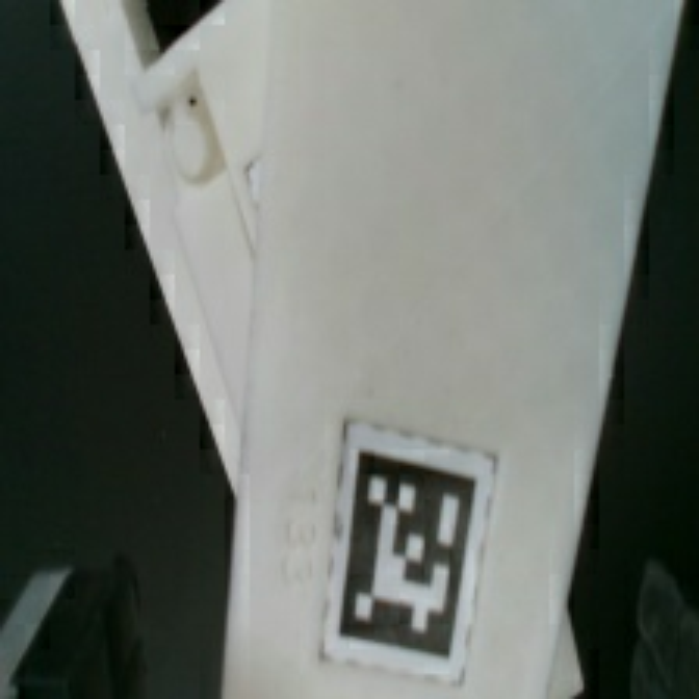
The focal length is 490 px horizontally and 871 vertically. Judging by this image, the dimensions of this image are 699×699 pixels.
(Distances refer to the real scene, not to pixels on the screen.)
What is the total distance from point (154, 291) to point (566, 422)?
198 mm

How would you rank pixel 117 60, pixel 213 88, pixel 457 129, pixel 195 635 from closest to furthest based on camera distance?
pixel 457 129 → pixel 213 88 → pixel 117 60 → pixel 195 635

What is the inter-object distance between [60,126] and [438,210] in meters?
0.207

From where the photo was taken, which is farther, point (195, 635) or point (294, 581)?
point (195, 635)

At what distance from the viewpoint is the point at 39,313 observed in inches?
9.18

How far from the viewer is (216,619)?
0.858ft

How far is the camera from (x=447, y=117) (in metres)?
0.071

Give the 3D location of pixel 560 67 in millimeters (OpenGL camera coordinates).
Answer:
(29, 22, -70)

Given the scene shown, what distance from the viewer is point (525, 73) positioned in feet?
0.230

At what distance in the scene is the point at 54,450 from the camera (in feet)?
0.802

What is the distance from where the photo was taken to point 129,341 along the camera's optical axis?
9.18 inches

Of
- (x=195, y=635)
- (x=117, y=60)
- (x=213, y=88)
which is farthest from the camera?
(x=195, y=635)

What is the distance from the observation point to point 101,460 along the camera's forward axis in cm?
24.4

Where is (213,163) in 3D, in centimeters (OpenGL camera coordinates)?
(-3.0, 2.2, -10.6)

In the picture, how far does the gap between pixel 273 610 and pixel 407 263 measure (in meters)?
0.039

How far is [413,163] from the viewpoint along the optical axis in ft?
0.235

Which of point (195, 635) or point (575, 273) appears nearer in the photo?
point (575, 273)

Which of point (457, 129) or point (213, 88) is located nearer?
point (457, 129)

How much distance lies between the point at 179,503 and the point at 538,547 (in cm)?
20.7

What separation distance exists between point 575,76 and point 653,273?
0.692 ft

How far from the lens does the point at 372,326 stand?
0.247ft

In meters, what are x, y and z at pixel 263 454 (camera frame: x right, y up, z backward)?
(-0.014, -0.010, -0.078)

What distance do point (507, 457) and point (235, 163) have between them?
6.3 centimetres
